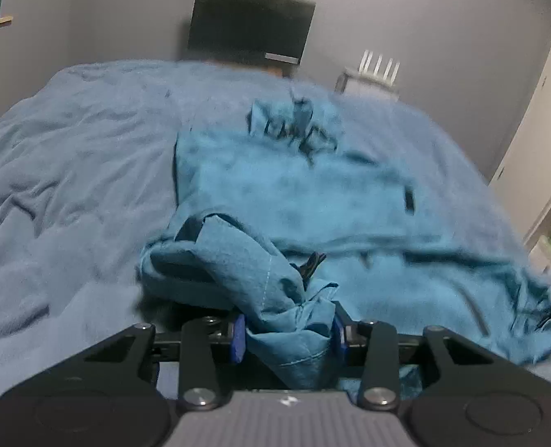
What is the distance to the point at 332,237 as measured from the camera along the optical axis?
1.705 feet

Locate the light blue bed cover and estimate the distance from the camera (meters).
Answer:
(76, 157), 0.510 meters

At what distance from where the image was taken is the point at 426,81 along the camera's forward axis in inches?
86.90

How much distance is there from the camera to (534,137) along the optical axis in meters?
2.03

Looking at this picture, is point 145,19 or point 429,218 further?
point 145,19

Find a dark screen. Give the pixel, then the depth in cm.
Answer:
(250, 26), 197.1 cm

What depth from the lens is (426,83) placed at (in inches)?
87.46

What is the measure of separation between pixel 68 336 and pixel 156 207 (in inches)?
9.81

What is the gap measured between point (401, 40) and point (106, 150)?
2412 millimetres

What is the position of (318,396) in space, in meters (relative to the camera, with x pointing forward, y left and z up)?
(0.062, -0.010, -0.039)

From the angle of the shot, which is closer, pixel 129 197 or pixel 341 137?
pixel 129 197

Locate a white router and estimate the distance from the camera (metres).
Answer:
(376,69), 2.216 metres

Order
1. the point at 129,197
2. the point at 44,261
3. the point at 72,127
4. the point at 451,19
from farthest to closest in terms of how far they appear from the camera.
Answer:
the point at 451,19 → the point at 72,127 → the point at 129,197 → the point at 44,261

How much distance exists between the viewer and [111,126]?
0.64m

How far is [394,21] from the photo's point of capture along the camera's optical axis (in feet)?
6.38

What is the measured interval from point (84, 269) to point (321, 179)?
1.642 feet

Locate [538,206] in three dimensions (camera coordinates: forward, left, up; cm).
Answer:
(193.3, -223.4, 18.3)

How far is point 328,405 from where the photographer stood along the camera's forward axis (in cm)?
5.8

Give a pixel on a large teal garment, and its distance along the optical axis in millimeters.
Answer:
[302, 207], 573 millimeters

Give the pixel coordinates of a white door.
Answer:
(548, 125)

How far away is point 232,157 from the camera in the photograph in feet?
2.09

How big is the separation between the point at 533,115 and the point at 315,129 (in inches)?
108.29
